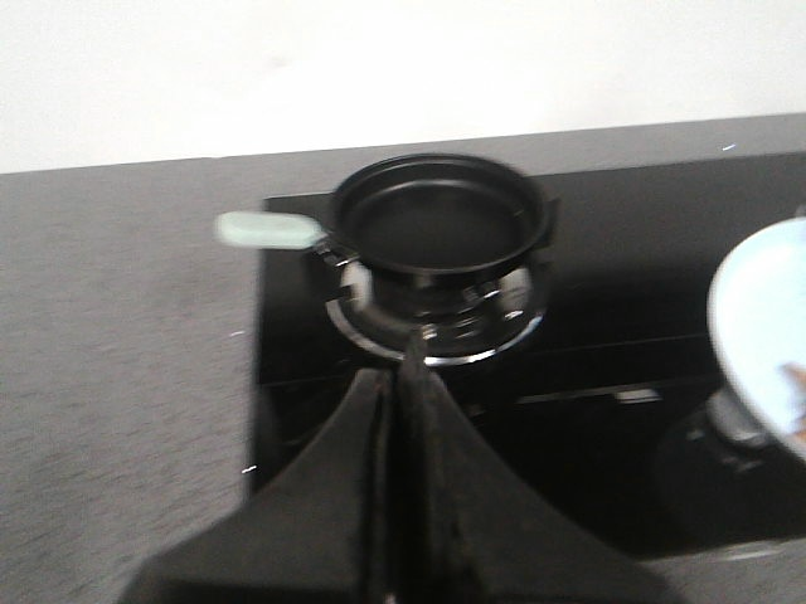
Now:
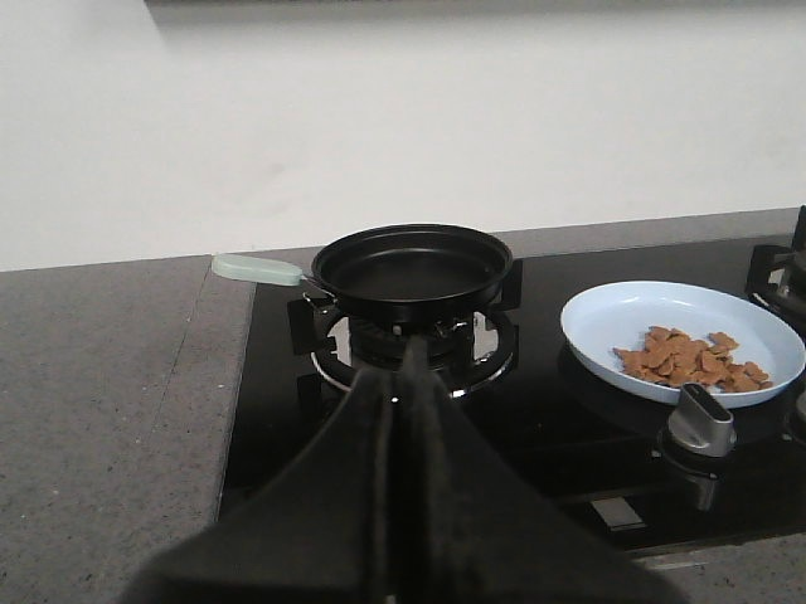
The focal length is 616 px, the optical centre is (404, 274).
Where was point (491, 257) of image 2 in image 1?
[524, 200]
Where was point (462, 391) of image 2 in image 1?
[491, 352]
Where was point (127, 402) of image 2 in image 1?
[143, 350]
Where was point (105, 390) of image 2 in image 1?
[117, 336]
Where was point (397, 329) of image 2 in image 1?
[419, 287]
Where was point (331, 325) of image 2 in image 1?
[352, 268]
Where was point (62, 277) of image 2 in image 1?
[53, 184]
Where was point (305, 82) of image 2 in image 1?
out of view
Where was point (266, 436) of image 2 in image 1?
[290, 398]
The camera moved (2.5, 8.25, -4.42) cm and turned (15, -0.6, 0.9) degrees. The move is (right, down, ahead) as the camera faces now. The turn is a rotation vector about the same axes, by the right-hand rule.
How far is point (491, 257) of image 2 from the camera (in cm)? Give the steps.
In image 1: (524, 200)
Lens distortion: small
With the camera's turn undone = (524, 200) rotated by (-15, 0.6, -0.9) degrees = (531, 360)
Shift in y = 360 - 257 = 103 px
Pixels from centre = 360 - 274 = 86 px
Depth = (focal length · move down - pixels from centre · move ahead) / shift = (616 · 8.25 - 86 · (-4.42)) / 103 = (5082 - (-380.12)) / 103 = 5462.12 / 103 = 53.0 cm
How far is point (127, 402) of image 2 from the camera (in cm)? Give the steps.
In image 1: (143, 350)
Lens distortion: small
With the camera's turn undone = (143, 350) rotated by (-15, 0.6, -0.9) degrees = (135, 527)
Shift in y = 527 - 402 = 125 px
Pixels from centre = 527 - 274 = 253 px
Depth = (focal length · move down - pixels from centre · move ahead) / shift = (616 · 8.25 - 253 · (-4.42)) / 125 = (5082 - (-1118.26)) / 125 = 6200.26 / 125 = 49.6 cm
